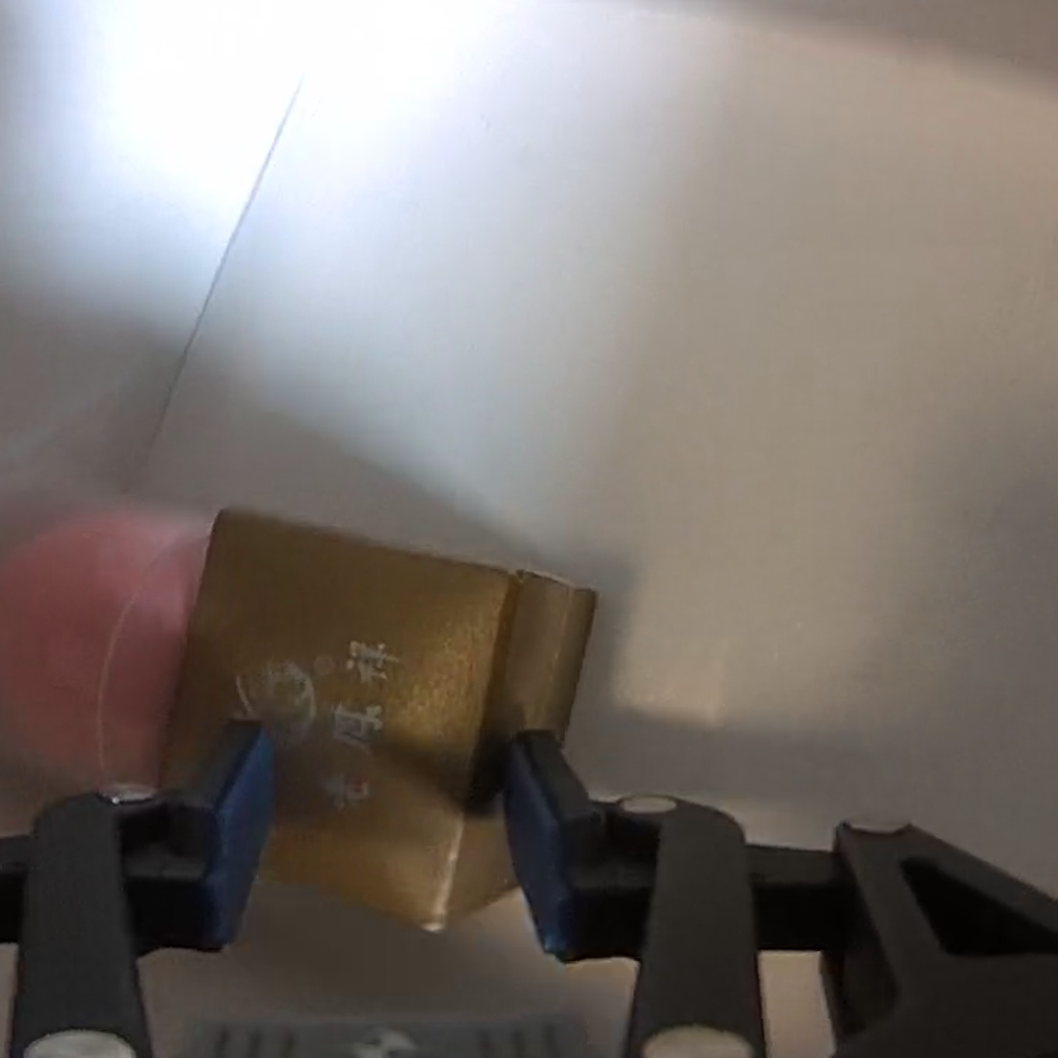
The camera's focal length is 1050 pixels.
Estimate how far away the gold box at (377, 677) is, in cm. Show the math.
Real size ≈ 4.5 cm
Endpoints: (326, 889), (408, 551)
Apparent size = √((408 - 326)² + (889 - 551)²) = 348 px
Distance = focal length · real size / apparent size = 1050 · 4.5 / 348 = 13.6 cm
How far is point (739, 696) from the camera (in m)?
0.16
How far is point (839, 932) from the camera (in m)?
0.08
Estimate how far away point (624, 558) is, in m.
0.17
